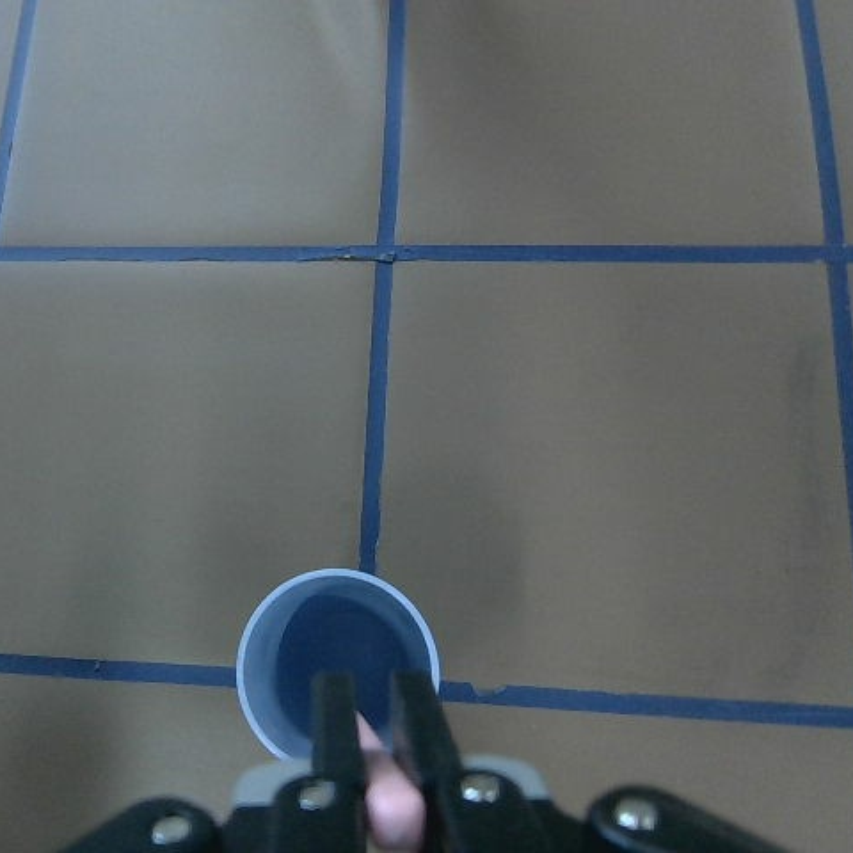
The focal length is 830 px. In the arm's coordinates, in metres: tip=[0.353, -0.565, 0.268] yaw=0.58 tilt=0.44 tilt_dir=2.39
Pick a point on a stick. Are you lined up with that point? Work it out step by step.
Stick: at (393, 814)
Spot straight below the gripper: (400, 707)
Error right in the picture ≈ 0.005 m
Error up in the picture ≈ -0.013 m
Picture right, in the arm's axes = (cos(yaw), sin(yaw)) = (cos(0.58), sin(0.58)) = (0.836, 0.548)
Picture up, in the arm's axes = (-sin(yaw), cos(yaw)) = (-0.548, 0.836)
Move = error right × picture right + error up × picture up = 0.005 × (0.836, 0.548) + (-0.013) × (-0.548, 0.836) = (0.011, -0.008) m
Target = tip + move = (0.353, -0.565) + (0.011, -0.008) = (0.364, -0.573) m
Length of the move = √(0.011² + (-0.008)²) = 0.014 m
Lined up (within 0.02 m)? 0.014 < 0.02, so yes
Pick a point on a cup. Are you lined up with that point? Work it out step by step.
Cup: at (295, 661)
Spot straight below the gripper: (400, 707)
Error right in the picture ≈ -0.048 m
Error up in the picture ≈ 0.022 m
Picture right, in the arm's axes = (cos(yaw), sin(yaw)) = (cos(0.58), sin(0.58)) = (0.836, 0.548)
Picture up, in the arm's axes = (-sin(yaw), cos(yaw)) = (-0.548, 0.836)
Move = error right × picture right + error up × picture up = -0.048 × (0.836, 0.548) + 0.022 × (-0.548, 0.836) = (-0.052, -0.008) m
Target = tip + move = (0.353, -0.565) + (-0.052, -0.008) = (0.301, -0.573) m
Length of the move = √((-0.052)² + (-0.008)²) = 0.053 m
Lined up (within 0.02 m)? 0.053 ≥ 0.02, so no
